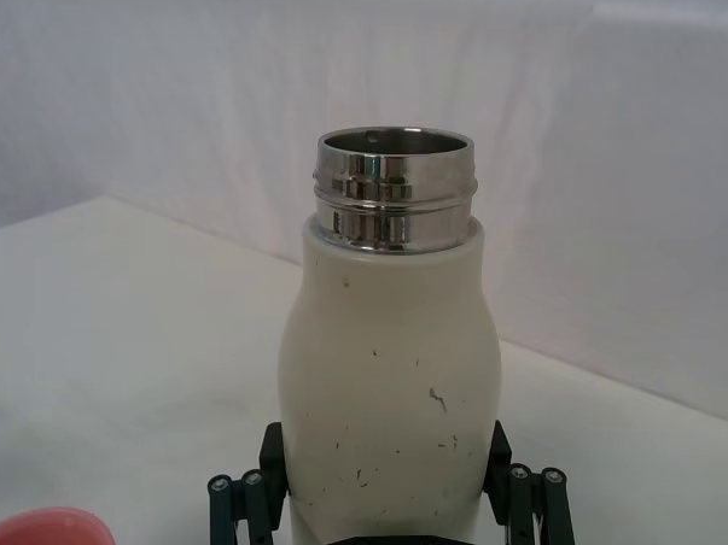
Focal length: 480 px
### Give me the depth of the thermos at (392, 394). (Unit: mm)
120

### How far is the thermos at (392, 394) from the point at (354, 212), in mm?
47

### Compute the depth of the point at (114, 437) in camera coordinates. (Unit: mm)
338

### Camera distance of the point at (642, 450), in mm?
353

